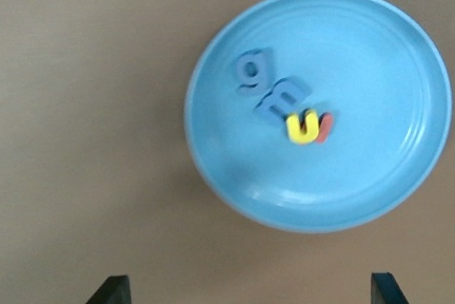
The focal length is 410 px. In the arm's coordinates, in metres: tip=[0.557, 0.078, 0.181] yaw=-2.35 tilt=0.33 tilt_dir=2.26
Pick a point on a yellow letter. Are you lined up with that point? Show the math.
Yellow letter: pixel (303, 128)
Where the gripper would land: (270, 112)
Error right in the image ≈ 0.027 m
Error up in the image ≈ -0.014 m
Image right, in the arm's axes = (cos(yaw), sin(yaw)) = (cos(-2.35), sin(-2.35)) = (-0.703, -0.711)
Image up, in the arm's axes = (-sin(yaw), cos(yaw)) = (0.711, -0.703)
Move = error right · image right + error up · image up = 0.027 · (-0.703, -0.711) + (-0.014) · (0.711, -0.703) = (-0.029, -0.009) m
Goal = tip + move = (0.557, 0.078) + (-0.029, -0.009) = (0.528, 0.069) m
Distance to move = √((-0.029)² + (-0.009)²) = 0.030 m
Lined up (within 0.02 m)? 0.030 ≥ 0.02, so no
